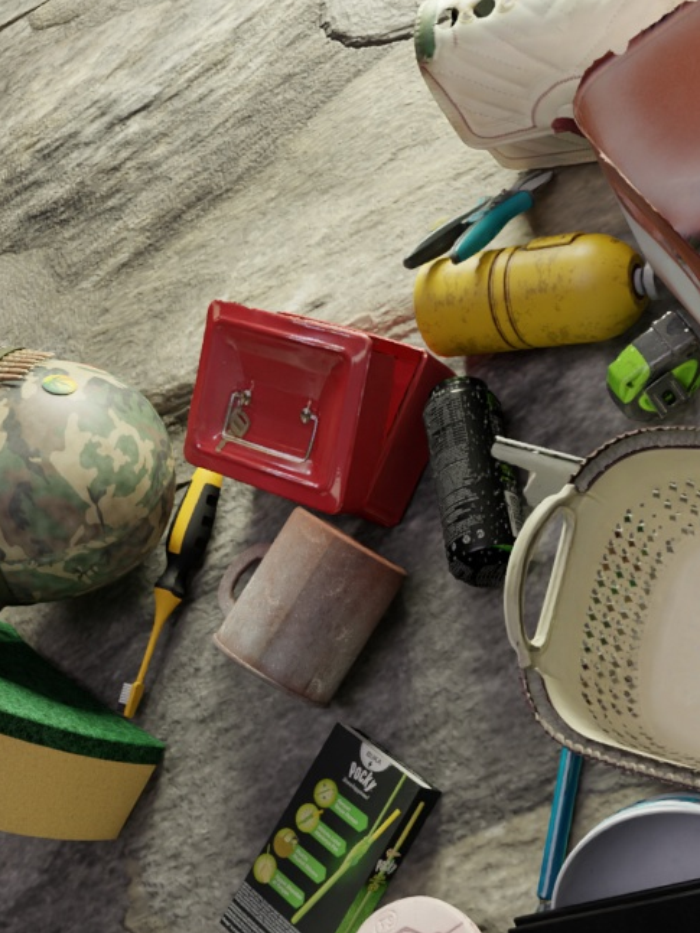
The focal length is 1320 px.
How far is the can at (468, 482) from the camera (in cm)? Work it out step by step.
Opposite edges: (457, 375), (496, 587)
Actual span across the line of sight: about 14.0 cm
Span in pixels = sqrt((496 - 457)^2 + (587 - 375)^2) = 216 px
Distance from the camera = focal length * actual span / span in pixels = 1320 * 14.0 / 216 = 85.6 cm
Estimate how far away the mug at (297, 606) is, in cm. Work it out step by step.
Opposite edges: (342, 531), (252, 673)
Actual span across the line of sight: about 11.2 cm
Span in pixels = sqrt((342 - 252)^2 + (673 - 531)^2) = 168 px
Distance from the camera = focal length * actual span / span in pixels = 1320 * 11.2 / 168 = 88.0 cm
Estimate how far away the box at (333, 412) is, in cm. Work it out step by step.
Opposite edges: (193, 386), (429, 450)
Actual span across the line of sight: about 17.2 cm
Span in pixels = sqrt((429 - 193)^2 + (450 - 386)^2) = 245 px
Distance from the camera = focal length * actual span / span in pixels = 1320 * 17.2 / 245 = 92.7 cm
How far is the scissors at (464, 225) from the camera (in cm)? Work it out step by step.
Opposite edges: (404, 266), (555, 174)
Actual span across the line of sight: about 12.0 cm
Span in pixels = sqrt((555 - 404)^2 + (266 - 174)^2) = 177 px
Distance from the camera = focal length * actual span / span in pixels = 1320 * 12.0 / 177 = 89.5 cm
